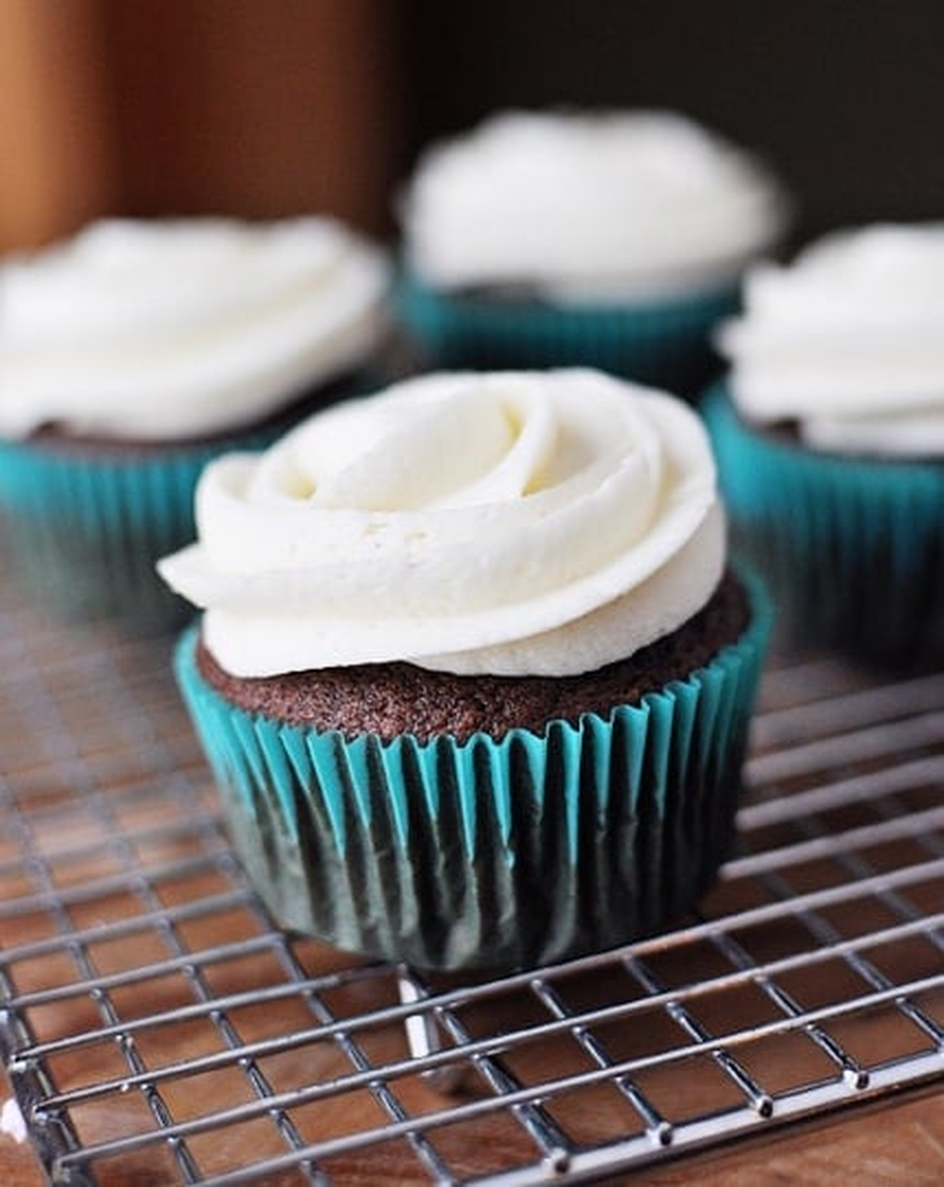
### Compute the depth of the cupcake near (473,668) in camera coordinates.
30.3 cm

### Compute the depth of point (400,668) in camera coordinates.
30.7 cm

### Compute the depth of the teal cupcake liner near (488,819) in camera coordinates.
30.7 cm

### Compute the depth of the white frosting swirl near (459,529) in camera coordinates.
30.4 cm

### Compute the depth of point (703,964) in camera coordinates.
32.3 cm

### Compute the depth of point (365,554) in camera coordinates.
30.4 cm

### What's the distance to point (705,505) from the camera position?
31.5 cm

